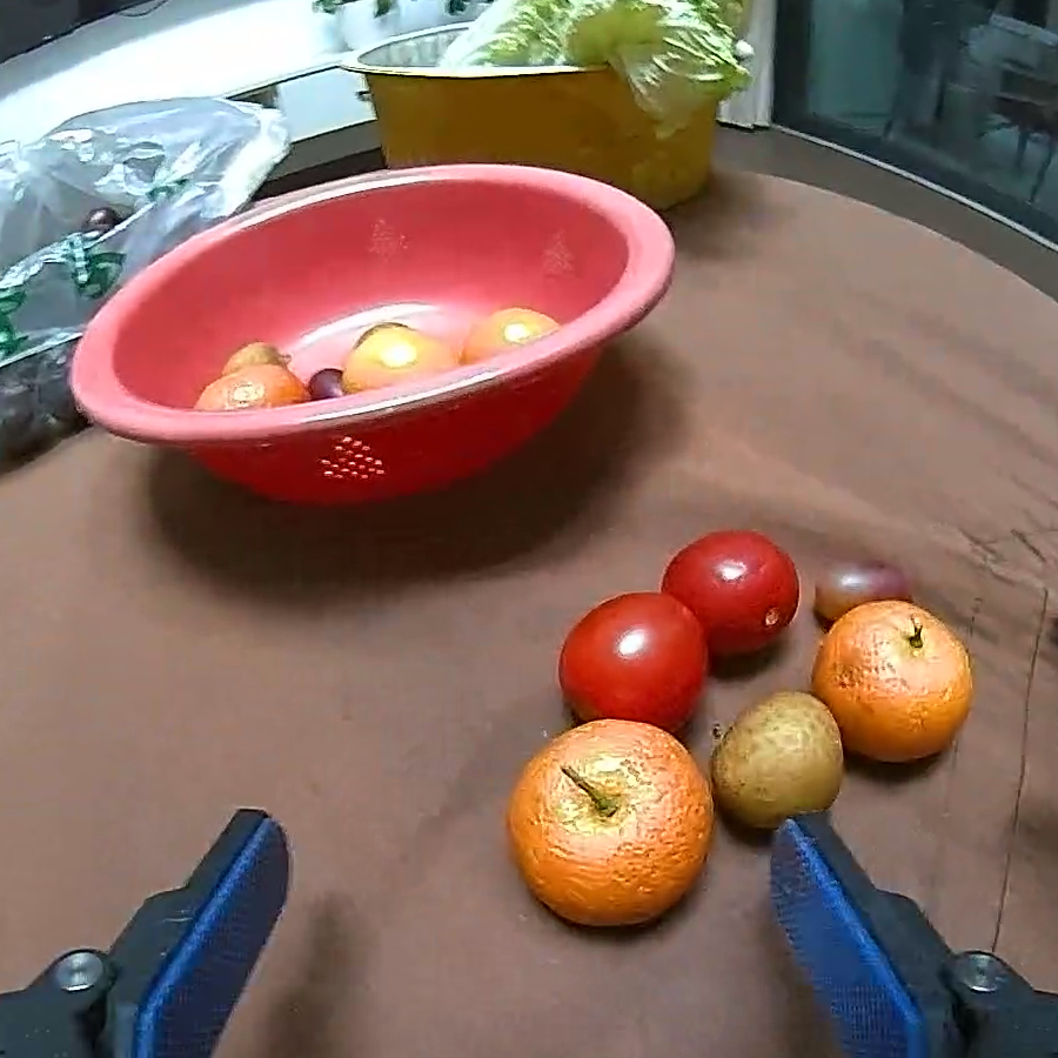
(1) How much distance separates the camera from the red tomato located at (631, 657)?
1. 0.143 meters
2. 0.096 meters
Solution: 1
(2) If I drew a straight line from the red tomato located at (631, 657) to the red plastic colander bowl located at (435, 249), how long would it be?
1. 0.222 meters
2. 0.118 meters
Solution: 1
(3) For a two-finger grasp, how wide is the orange fruit located at (611, 811)?
1. 0.017 meters
2. 0.037 meters
3. 0.025 meters
4. 0.011 meters
Solution: 2
(4) What's the depth to the orange fruit located at (611, 811)?
1. 0.022 meters
2. 0.067 meters
3. 0.119 meters
4. 0.038 meters
Solution: 3
